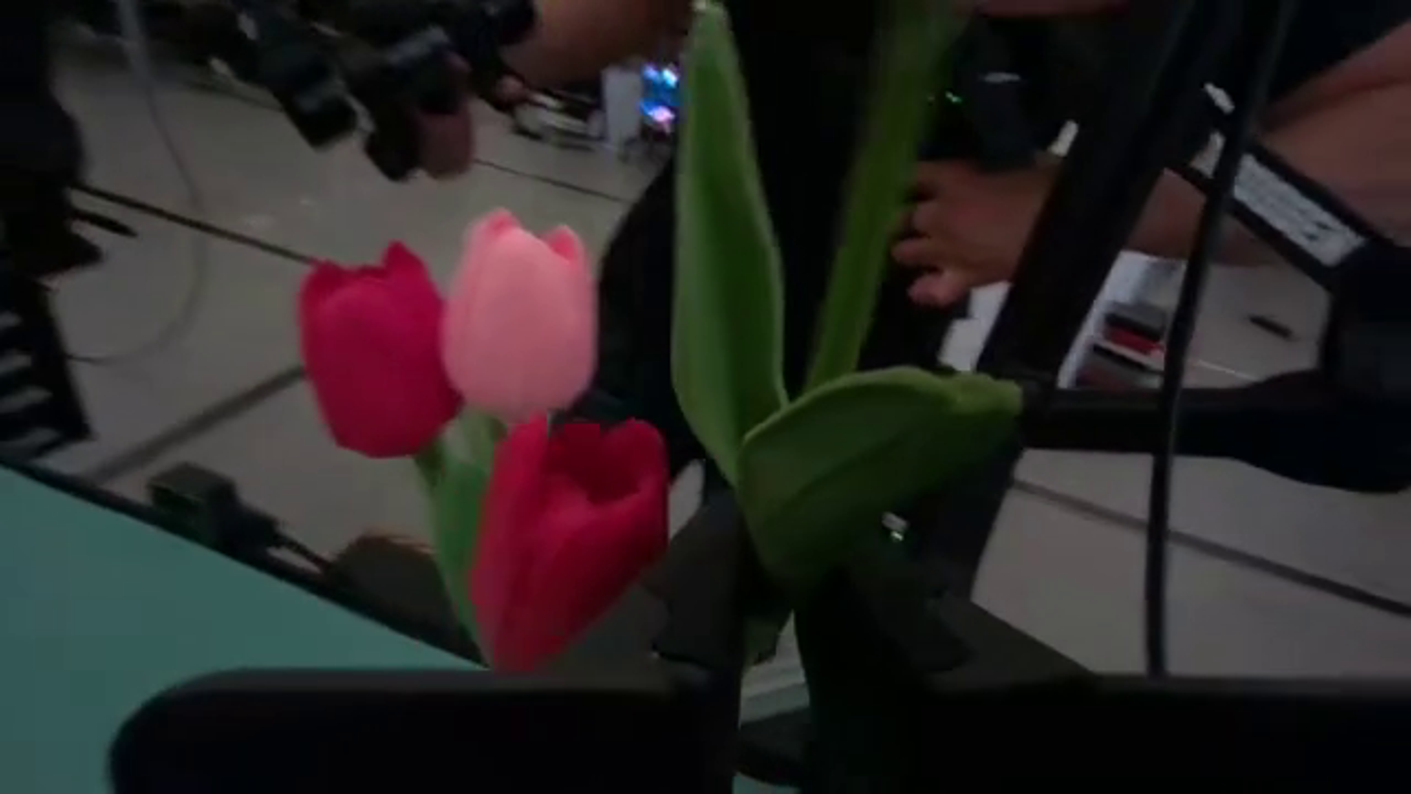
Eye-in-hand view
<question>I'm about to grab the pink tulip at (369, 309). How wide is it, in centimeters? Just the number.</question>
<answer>2.8</answer>
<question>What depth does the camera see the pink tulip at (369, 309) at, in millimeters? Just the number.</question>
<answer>151</answer>
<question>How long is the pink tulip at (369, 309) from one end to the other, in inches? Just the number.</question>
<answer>1.6</answer>
